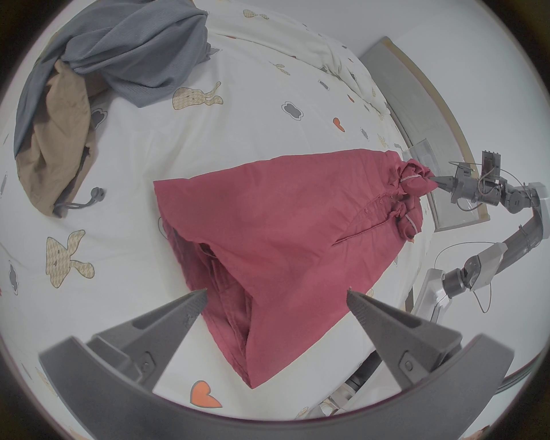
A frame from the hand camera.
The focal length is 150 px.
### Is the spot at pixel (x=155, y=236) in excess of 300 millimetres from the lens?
no

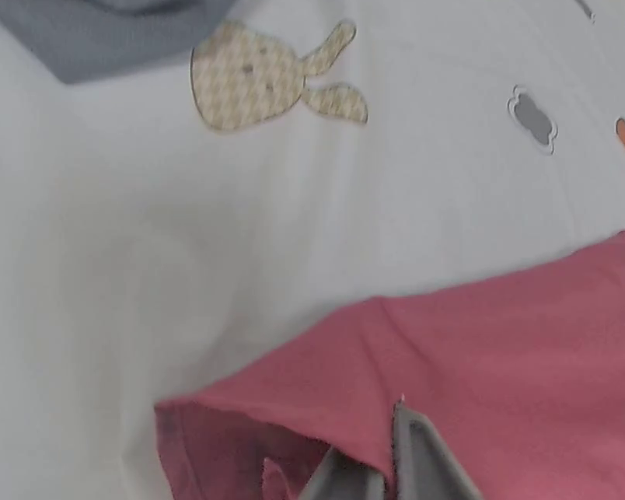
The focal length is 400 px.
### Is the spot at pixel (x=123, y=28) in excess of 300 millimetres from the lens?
no

